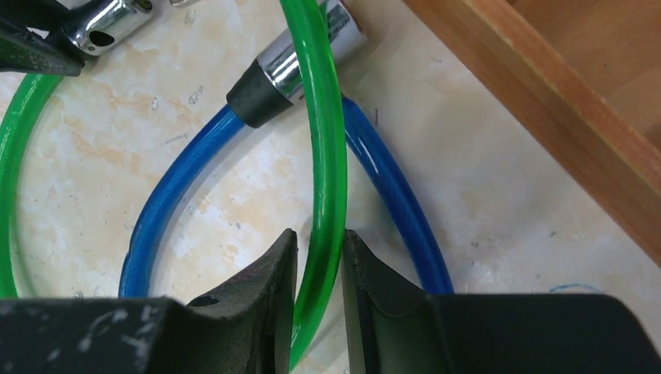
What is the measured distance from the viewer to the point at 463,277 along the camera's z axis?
141mm

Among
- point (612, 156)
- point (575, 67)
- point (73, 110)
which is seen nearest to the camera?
point (612, 156)

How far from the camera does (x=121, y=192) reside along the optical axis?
18.6cm

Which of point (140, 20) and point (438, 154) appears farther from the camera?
point (140, 20)

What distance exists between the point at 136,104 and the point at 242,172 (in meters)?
0.07

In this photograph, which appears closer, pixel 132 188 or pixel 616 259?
pixel 616 259

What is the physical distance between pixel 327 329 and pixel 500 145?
0.11 metres

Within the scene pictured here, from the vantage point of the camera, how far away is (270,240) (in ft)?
0.54

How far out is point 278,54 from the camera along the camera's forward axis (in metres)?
0.13

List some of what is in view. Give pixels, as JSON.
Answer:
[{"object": "green cable", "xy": [321, 156]}, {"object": "blue cable", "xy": [390, 188]}]

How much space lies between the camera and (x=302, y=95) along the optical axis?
0.457ft

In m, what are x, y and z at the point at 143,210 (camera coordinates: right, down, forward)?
(-0.094, 0.011, 0.167)

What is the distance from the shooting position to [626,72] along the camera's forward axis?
4.58 inches

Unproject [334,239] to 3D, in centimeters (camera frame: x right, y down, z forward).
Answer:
(0.1, 1.9, 12.9)

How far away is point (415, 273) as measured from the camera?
0.481 ft

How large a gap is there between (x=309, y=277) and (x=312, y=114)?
63 millimetres

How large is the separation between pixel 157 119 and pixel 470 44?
15.2cm

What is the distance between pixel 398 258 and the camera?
0.485 ft
